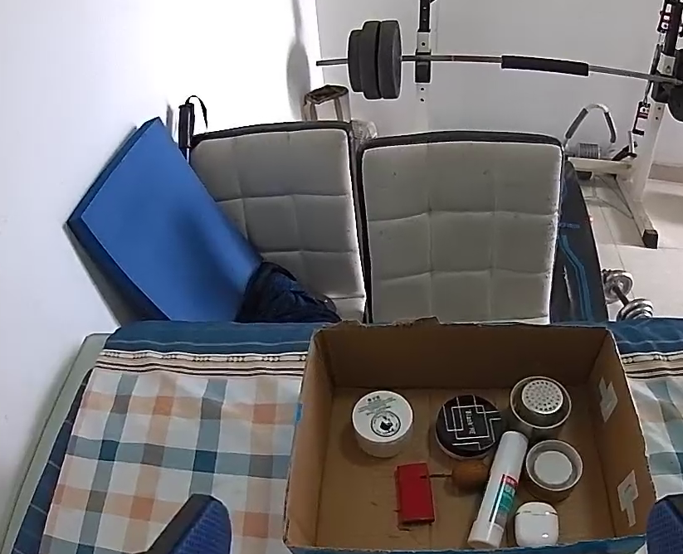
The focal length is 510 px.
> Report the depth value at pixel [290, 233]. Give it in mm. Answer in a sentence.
In camera coordinates, pixel [290, 233] has a depth of 1110 mm.
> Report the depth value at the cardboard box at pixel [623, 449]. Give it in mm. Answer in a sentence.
In camera coordinates, the cardboard box at pixel [623, 449] has a depth of 425 mm.
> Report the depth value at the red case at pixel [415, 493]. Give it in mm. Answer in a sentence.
In camera coordinates, the red case at pixel [415, 493] has a depth of 481 mm.
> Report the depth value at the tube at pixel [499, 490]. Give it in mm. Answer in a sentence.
In camera coordinates, the tube at pixel [499, 490] has a depth of 448 mm.
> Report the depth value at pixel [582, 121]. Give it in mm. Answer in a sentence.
In camera coordinates, pixel [582, 121] has a depth of 2000 mm.
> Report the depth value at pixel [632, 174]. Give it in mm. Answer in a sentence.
In camera coordinates, pixel [632, 174] has a depth of 1980 mm.
